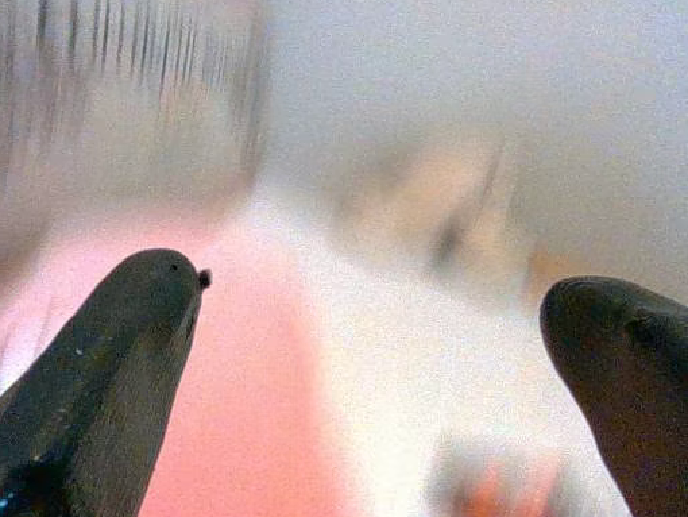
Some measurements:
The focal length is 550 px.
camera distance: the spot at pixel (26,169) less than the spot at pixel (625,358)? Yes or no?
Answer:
No.
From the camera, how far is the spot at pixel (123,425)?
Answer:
6.9 centimeters.
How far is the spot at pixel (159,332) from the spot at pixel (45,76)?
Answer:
48.7 centimeters.
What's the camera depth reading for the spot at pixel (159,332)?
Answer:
8.0 centimeters.
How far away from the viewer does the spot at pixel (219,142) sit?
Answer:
102.0 centimeters.
